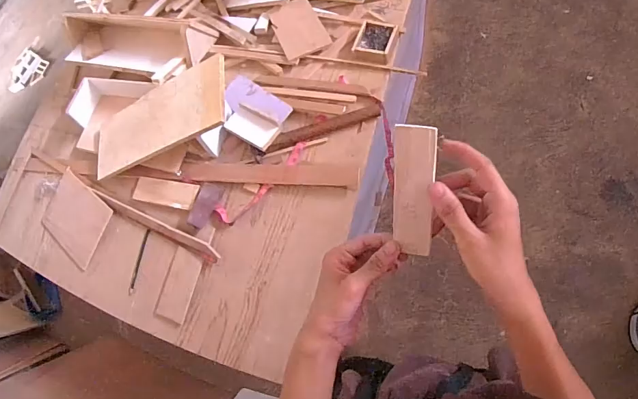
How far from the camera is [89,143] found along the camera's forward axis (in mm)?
1074

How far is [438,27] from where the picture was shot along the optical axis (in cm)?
196.2

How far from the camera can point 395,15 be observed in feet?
3.46

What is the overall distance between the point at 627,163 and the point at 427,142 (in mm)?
1660

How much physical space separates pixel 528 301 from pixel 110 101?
3.683 feet

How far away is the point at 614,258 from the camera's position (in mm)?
1373

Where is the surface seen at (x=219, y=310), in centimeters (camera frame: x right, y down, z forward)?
(-21.8, 23.6, 86.1)

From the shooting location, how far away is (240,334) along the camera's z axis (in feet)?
2.76

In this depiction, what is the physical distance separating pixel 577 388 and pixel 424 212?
247 millimetres

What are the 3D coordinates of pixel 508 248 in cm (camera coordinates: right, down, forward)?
(16.6, 4.6, 34.3)

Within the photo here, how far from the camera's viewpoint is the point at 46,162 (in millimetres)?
1128

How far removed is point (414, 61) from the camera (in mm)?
1889

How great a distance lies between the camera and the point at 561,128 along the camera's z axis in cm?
162.1

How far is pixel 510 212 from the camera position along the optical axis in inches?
13.62

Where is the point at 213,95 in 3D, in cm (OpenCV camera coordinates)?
(-23.0, -21.6, 86.1)
